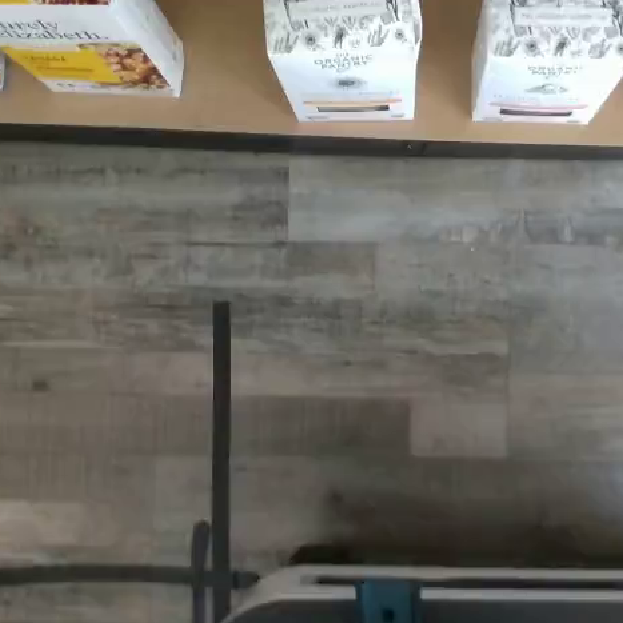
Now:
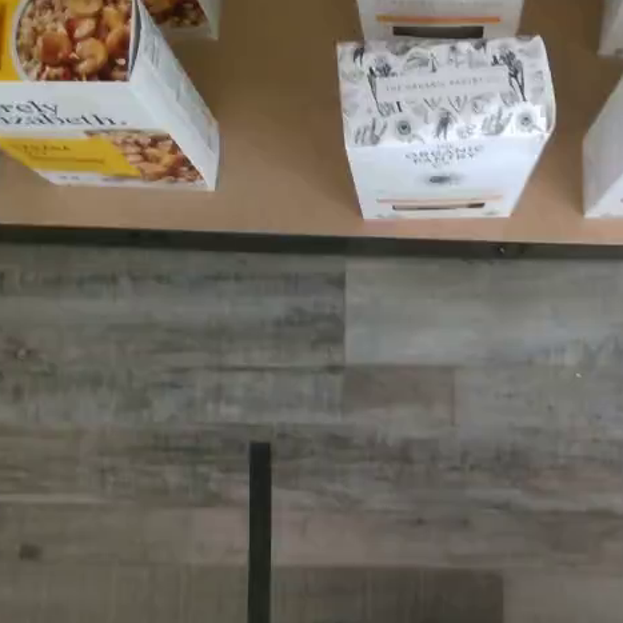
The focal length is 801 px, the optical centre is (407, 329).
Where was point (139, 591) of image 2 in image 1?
[128, 415]
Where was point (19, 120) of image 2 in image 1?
[28, 35]
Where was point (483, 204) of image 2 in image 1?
[388, 107]
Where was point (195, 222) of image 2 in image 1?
[165, 122]
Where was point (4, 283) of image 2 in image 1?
[16, 174]
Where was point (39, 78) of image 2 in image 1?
[44, 1]
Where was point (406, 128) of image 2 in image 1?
[311, 40]
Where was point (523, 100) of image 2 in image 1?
[396, 20]
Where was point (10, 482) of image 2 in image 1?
[24, 331]
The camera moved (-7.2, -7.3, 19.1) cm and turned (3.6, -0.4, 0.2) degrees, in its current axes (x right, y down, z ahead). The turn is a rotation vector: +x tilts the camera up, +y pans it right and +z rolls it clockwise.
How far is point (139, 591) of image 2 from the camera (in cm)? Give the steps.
Same point in image 1: (128, 415)
Lens distortion: small
Without the rotation = (128, 415) rotated by (-3.6, 0.4, -0.2) degrees = (132, 467)
Parallax in y = 467 - 591 = -124 px
Pixels from centre = 467 - 329 = 138 px
Depth = (focal length · move down - pixels from centre · move ahead) / parallax = (801 · (-7.3) - 138 · 19.1) / (-124) = (-5847.3 - 2635.8) / (-124) = -8483.1 / (-124) = 68.4 cm
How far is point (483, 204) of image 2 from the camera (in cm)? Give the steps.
Same point in image 1: (388, 107)
Lens distortion: small
Without the rotation = (388, 107) rotated by (-3.6, 0.4, -0.2) degrees = (393, 160)
Parallax in x = 393 - 483 = -90 px
Pixels from centre = 393 - 407 = -14 px
Depth = (focal length · move right - pixels from centre · move ahead) / parallax = (801 · (-7.2) - (-14) · 19.1) / (-90) = (-5767.2 - (-267.4)) / (-90) = -5499.8 / (-90) = 61.1 cm
